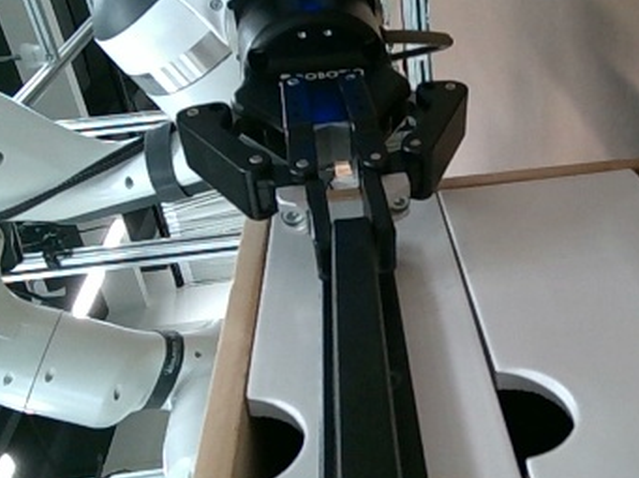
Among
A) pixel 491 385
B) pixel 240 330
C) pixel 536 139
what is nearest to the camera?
pixel 491 385

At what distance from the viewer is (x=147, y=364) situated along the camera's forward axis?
2.432ft

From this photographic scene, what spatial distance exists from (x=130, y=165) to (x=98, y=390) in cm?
31.3

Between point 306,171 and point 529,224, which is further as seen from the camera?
point 529,224

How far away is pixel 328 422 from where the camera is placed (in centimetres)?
19.3

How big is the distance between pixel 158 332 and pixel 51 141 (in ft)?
1.145

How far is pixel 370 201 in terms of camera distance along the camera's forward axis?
9.74 inches

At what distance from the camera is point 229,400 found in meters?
0.231

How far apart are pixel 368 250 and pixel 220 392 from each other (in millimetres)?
65

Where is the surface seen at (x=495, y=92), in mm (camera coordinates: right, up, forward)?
(183, 152, 742)

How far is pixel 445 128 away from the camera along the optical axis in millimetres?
282

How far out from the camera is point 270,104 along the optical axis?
29.9cm

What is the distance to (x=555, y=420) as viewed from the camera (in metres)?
0.215

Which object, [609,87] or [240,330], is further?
[609,87]

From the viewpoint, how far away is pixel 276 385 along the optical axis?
23.2 centimetres

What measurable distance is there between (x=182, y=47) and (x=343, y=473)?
324 millimetres

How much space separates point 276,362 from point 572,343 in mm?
98

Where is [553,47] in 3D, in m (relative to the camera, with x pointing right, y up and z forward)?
(0.170, 0.139, 0.513)

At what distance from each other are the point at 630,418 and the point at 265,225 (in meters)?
0.186

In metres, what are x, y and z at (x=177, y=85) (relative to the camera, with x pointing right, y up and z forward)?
(-0.080, 0.087, 0.434)

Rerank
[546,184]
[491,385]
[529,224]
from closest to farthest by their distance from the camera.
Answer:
[491,385]
[529,224]
[546,184]

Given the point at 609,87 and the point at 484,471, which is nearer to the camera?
the point at 484,471

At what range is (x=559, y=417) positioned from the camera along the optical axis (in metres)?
0.217
